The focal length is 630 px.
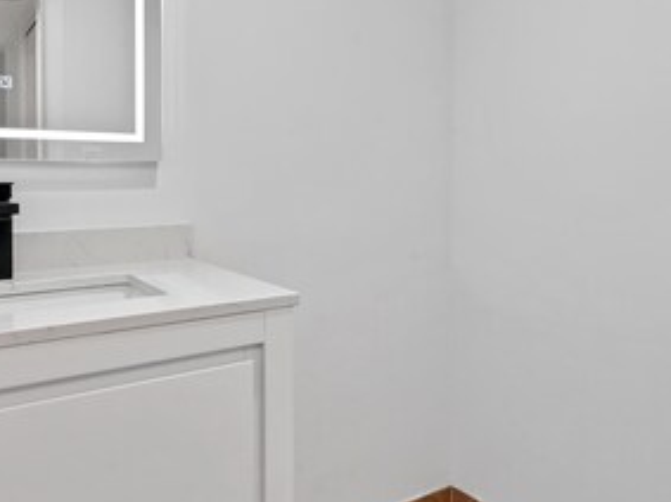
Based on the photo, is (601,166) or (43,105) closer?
(43,105)

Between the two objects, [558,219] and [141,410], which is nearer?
[141,410]

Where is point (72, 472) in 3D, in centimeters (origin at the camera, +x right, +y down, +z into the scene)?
(-36, 30, 87)

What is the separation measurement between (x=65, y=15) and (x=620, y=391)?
1.47 m

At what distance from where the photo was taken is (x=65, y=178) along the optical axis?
1259 millimetres

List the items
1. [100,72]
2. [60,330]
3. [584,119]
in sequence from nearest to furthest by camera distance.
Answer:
[60,330], [100,72], [584,119]

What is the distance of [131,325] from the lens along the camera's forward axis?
2.91 feet

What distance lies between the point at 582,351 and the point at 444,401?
50 cm

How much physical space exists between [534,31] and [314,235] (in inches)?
30.7

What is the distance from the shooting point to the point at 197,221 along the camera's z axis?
4.67 ft

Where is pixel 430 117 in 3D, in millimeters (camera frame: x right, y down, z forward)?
(275, -401, 1818)

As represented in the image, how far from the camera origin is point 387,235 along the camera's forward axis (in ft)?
5.78

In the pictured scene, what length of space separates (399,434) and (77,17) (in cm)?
137

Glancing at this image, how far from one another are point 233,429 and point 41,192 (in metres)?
0.63

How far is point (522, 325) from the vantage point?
5.61 ft

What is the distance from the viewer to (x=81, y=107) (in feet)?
4.10

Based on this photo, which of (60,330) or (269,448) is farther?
(269,448)

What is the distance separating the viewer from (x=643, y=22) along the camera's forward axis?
4.48ft

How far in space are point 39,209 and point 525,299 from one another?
1209 millimetres

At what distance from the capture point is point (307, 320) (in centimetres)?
163

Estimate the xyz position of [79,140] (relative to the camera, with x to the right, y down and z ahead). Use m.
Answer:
(-0.53, -0.23, 1.25)

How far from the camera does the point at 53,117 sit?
4.00 feet

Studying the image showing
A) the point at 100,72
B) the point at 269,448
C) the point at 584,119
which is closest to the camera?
the point at 269,448
